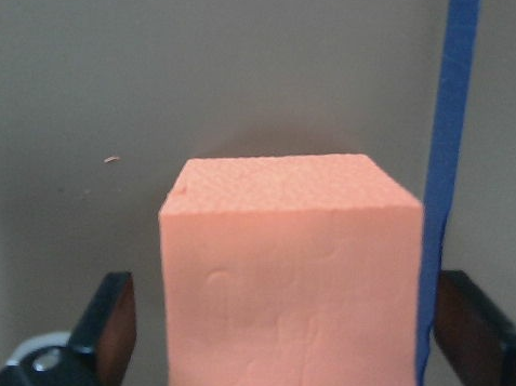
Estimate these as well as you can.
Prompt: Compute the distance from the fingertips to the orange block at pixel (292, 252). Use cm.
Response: 5.2 cm

